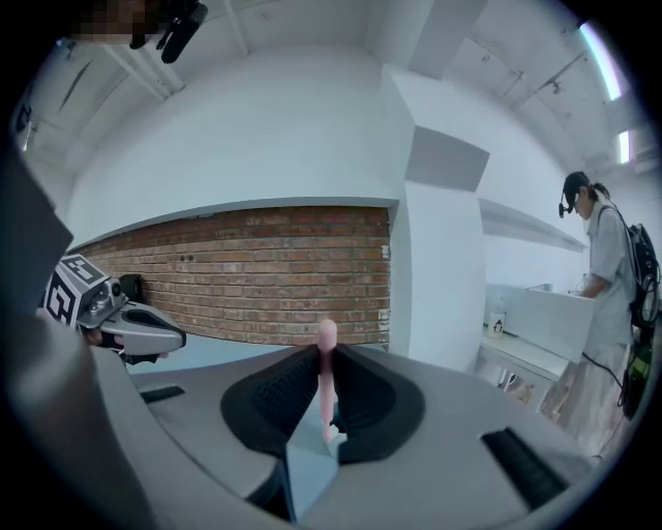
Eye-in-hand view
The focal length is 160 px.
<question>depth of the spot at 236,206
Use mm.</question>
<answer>616</answer>
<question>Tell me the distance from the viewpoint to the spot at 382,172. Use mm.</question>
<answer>586</answer>
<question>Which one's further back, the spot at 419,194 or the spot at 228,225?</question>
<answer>spot at 228,225</answer>
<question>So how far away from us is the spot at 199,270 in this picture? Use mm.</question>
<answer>688</answer>
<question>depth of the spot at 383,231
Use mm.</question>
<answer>719</answer>
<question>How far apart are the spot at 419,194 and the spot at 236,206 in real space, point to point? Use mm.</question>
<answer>777</answer>
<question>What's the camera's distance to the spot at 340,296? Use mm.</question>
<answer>707</answer>
